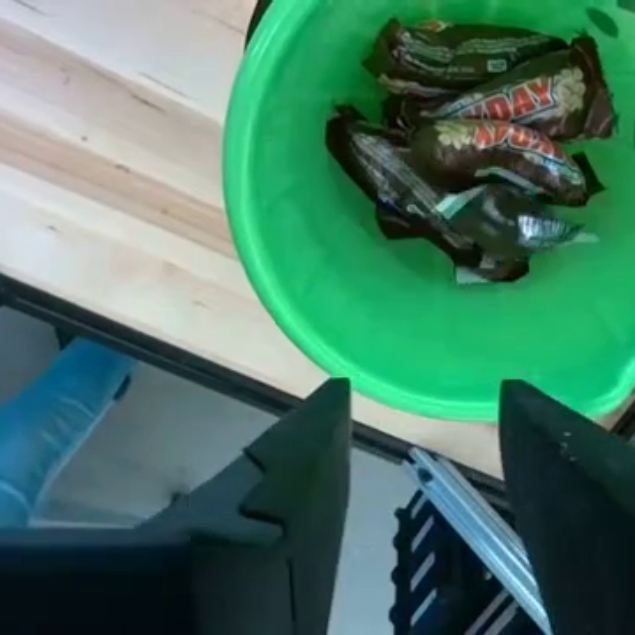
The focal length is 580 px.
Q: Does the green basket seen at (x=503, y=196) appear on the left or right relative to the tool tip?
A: right
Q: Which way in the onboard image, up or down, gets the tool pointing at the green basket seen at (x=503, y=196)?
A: up
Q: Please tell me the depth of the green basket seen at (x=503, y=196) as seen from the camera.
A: 9.3 inches
